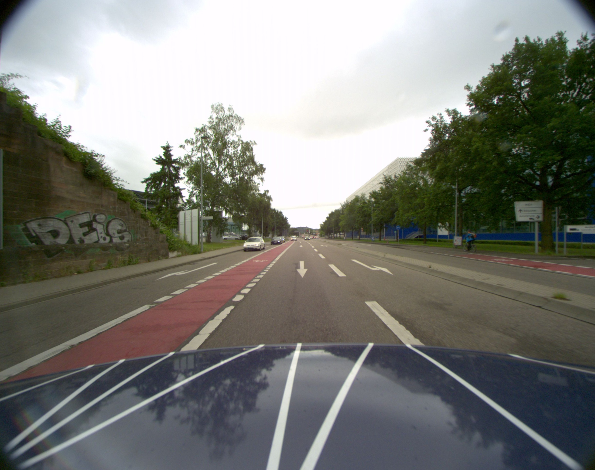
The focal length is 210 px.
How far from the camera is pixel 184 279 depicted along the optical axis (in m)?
8.59

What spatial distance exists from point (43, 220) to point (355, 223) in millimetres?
71892

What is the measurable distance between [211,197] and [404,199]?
107 feet

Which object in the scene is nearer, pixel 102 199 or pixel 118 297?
pixel 118 297

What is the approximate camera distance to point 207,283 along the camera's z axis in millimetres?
7794

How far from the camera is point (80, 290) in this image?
6.62 m

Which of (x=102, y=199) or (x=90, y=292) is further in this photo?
(x=102, y=199)

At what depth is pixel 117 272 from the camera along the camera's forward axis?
9.34 m

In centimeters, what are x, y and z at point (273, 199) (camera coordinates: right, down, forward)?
(-654, -969, 5752)

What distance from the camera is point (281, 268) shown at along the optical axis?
34.7ft

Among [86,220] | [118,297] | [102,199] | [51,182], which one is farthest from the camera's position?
[102,199]

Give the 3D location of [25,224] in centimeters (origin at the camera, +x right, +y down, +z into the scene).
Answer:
(-861, -32, 682)

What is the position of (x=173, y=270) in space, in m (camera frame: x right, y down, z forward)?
(-6.34, 1.82, 10.94)

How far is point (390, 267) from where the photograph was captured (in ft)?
33.6

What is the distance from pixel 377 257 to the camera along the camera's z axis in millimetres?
13362

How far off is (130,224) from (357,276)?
452 inches

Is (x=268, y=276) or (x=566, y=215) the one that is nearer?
(x=268, y=276)

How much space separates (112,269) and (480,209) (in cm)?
3140

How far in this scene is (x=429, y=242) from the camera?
142 ft

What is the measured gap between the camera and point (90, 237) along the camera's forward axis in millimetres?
8905

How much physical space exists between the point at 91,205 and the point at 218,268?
582 centimetres

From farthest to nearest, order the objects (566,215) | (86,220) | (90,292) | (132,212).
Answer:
(566,215)
(132,212)
(86,220)
(90,292)

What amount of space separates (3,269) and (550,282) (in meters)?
17.8
